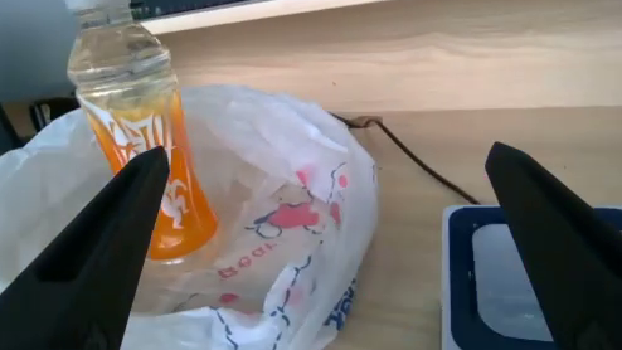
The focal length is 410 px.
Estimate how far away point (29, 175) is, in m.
0.296
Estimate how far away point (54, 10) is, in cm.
59.8
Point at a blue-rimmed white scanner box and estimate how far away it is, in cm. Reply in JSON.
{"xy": [505, 288], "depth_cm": 17.8}
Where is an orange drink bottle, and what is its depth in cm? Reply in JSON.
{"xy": [139, 137], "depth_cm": 28.4}
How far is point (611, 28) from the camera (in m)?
0.427
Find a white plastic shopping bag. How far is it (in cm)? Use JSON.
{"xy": [276, 251], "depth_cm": 33.4}
